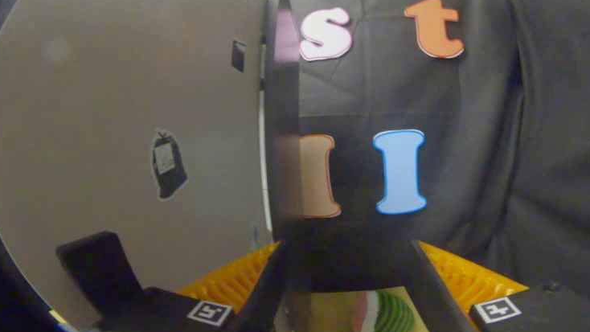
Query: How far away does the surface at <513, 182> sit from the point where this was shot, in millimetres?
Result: The camera is 589 millimetres from the surface at <513, 182>.
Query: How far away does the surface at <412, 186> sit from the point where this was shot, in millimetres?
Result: The camera is 733 millimetres from the surface at <412, 186>.
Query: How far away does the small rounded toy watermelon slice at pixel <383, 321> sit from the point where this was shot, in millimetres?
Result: The camera is 500 millimetres from the small rounded toy watermelon slice at pixel <383, 321>.
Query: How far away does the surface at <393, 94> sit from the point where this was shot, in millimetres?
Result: The camera is 709 millimetres from the surface at <393, 94>.
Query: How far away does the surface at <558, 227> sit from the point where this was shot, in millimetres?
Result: The camera is 389 millimetres from the surface at <558, 227>.
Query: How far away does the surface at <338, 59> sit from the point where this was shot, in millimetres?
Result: The camera is 756 millimetres from the surface at <338, 59>.
